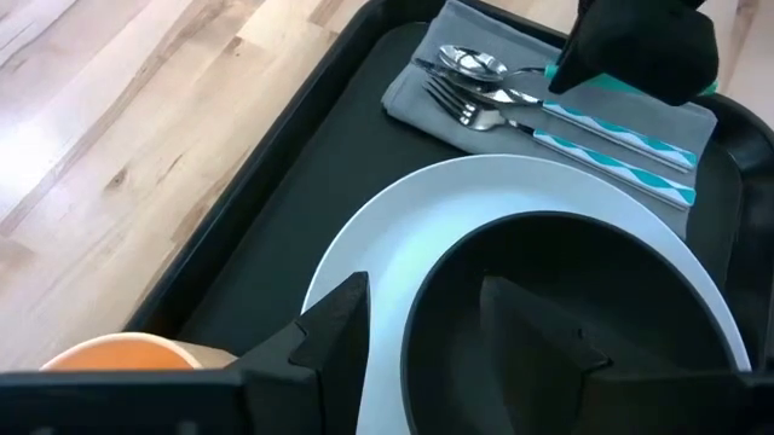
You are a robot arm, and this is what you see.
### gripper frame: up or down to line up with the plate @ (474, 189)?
Down

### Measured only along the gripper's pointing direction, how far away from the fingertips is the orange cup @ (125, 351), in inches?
Roughly 1.9 in

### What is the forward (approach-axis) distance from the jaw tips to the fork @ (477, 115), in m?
Roughly 0.239 m

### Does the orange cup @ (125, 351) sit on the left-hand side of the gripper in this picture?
Yes

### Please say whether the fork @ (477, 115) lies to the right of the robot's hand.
Yes

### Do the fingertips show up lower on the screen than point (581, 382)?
No

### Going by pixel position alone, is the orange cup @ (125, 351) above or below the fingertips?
Below

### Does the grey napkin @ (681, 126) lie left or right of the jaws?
Right

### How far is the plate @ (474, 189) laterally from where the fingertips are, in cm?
Right 5.3 cm

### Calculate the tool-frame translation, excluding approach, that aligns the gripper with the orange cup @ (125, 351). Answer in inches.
Left 5.2 in; down 2.4 in

